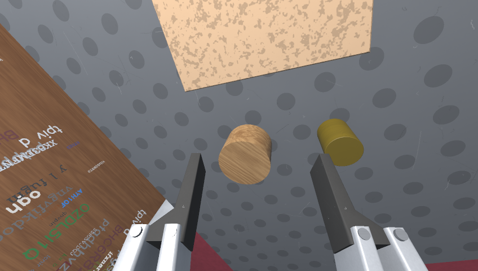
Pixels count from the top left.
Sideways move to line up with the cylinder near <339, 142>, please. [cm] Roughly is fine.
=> right by 6 centimetres
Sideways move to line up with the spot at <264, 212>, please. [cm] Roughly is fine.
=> right by 2 centimetres
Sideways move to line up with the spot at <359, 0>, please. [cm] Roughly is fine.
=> right by 5 centimetres
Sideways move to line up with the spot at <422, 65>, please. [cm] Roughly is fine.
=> right by 12 centimetres
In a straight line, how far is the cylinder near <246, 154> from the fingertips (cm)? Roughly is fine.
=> 4 centimetres
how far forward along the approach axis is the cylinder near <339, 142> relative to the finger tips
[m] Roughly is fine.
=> 0.02 metres
